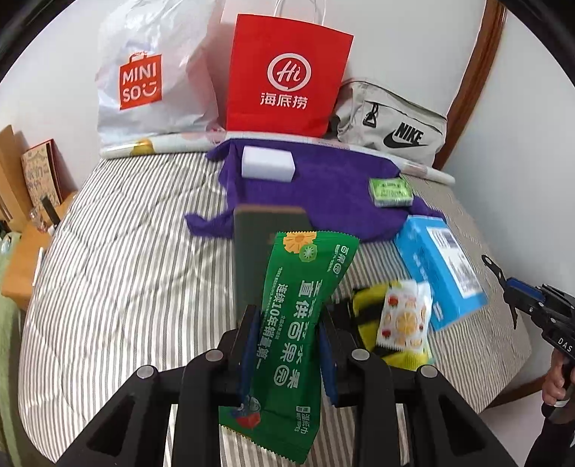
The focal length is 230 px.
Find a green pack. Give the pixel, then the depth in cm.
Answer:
(390, 191), 36.2 cm

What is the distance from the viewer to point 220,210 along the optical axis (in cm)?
30.5

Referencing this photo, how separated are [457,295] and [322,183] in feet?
0.897

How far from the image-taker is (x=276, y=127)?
0.461m

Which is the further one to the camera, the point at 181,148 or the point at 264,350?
the point at 181,148

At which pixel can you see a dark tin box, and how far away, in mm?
[252, 248], 195 mm

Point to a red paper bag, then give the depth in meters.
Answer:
(286, 79), 0.381 meters

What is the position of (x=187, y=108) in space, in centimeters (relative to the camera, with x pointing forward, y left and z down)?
(34.5, 17.7, -22.9)

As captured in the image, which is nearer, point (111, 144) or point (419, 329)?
point (419, 329)

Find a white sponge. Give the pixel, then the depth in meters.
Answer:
[267,163], 0.338 meters

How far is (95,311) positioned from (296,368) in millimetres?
227

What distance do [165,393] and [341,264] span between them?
0.099 meters

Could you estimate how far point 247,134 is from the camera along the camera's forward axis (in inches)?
15.49

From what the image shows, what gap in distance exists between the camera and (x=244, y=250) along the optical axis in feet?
0.632

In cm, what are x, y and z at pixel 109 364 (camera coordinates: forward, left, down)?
(14.5, 17.3, 12.1)

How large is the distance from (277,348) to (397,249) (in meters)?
0.283

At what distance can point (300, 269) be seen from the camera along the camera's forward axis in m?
0.118

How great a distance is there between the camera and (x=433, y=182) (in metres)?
0.546

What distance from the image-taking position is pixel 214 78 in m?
0.383

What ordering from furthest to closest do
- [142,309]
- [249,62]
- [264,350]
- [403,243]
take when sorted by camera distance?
[249,62] → [403,243] → [142,309] → [264,350]

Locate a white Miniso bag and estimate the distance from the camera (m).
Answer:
(147, 79), 0.268 m

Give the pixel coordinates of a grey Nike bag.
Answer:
[395, 124]

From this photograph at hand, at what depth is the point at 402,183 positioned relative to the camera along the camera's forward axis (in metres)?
0.374
